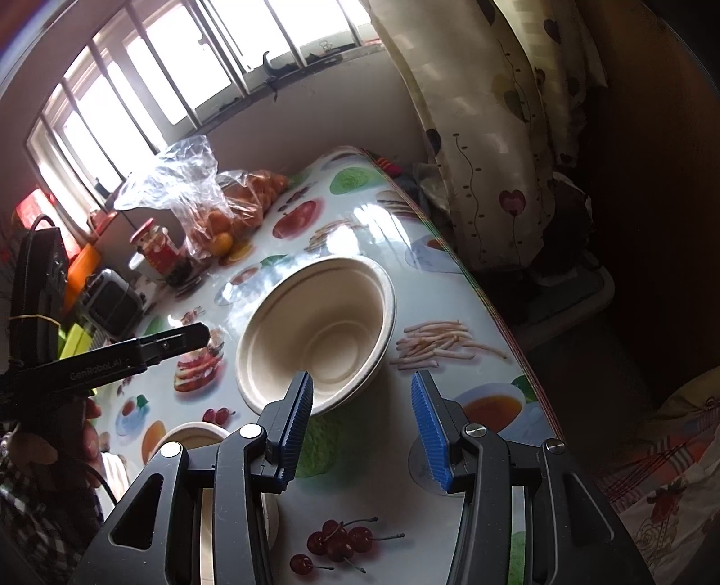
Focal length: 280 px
(1) The point at (525, 420) or the point at (252, 434), which one's closer?
Solution: The point at (252, 434).
(2) Which is farther away in this picture, the point at (164, 295) or the point at (406, 299)?
Solution: The point at (164, 295).
(3) How far are the point at (406, 299) and the point at (525, 420) from each other?
Solution: 5.2 inches.
(4) Give an estimate of the distance between the point at (245, 244) and the point at (164, 295).
Solution: 8.6 inches.
